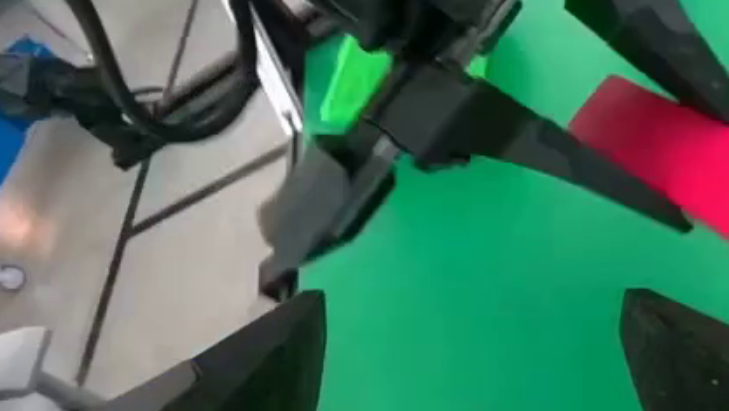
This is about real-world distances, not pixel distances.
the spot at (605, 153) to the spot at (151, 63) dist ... 3358 mm
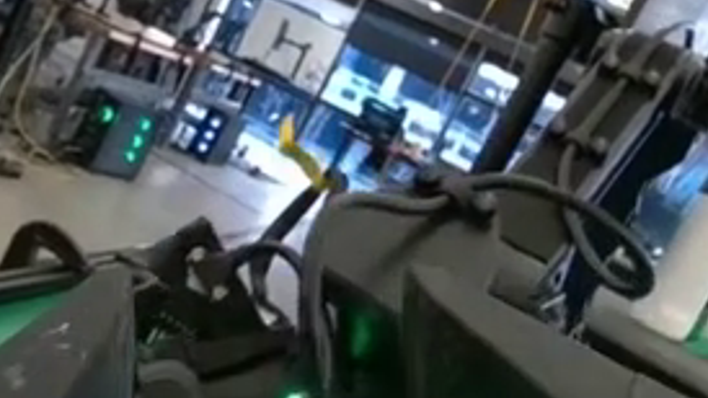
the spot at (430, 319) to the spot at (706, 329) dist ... 1376 mm
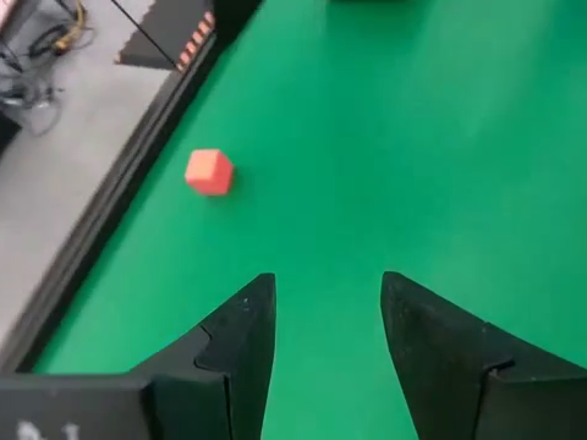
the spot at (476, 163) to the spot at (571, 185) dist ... 67 mm
